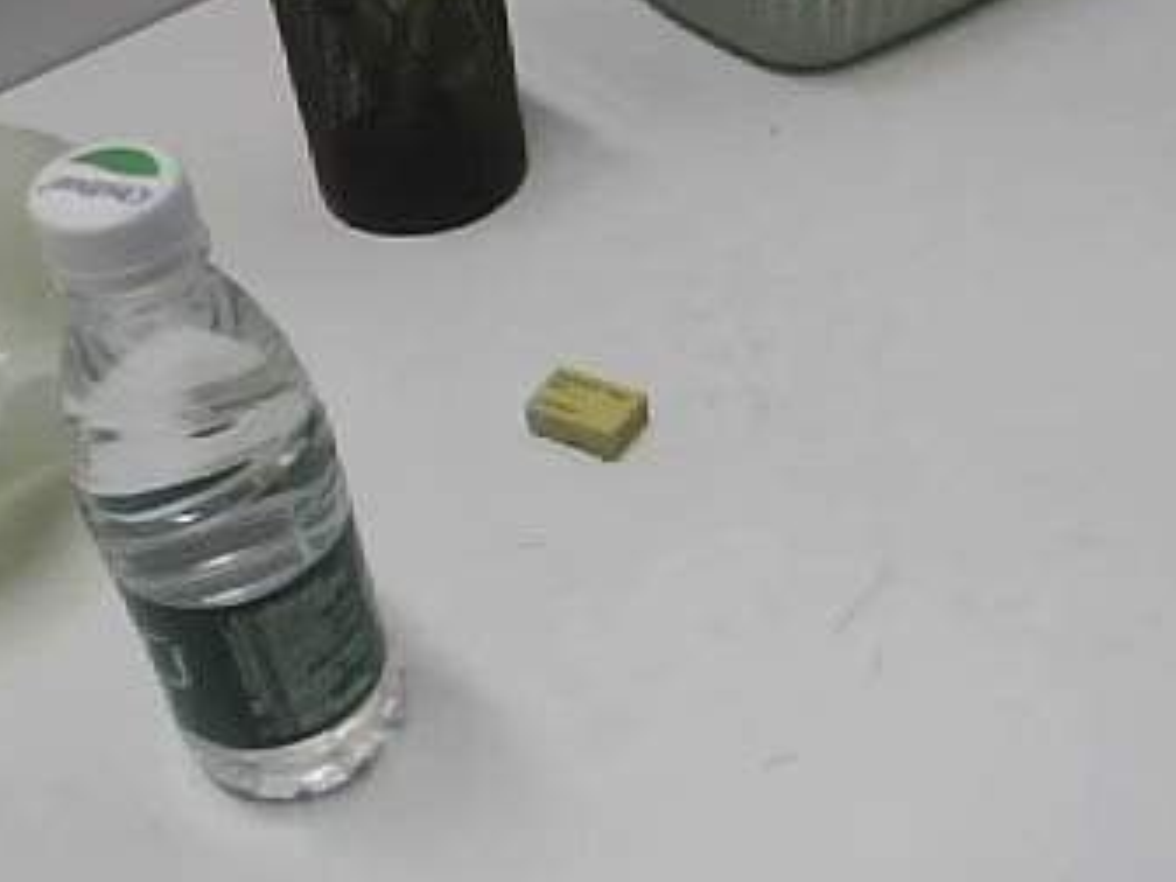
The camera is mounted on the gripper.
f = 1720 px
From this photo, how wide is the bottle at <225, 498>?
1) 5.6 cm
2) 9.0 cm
1) 5.6 cm
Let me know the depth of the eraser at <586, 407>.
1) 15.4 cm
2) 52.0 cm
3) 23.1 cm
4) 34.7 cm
2) 52.0 cm
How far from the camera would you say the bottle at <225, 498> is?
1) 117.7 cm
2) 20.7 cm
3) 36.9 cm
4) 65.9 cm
3) 36.9 cm
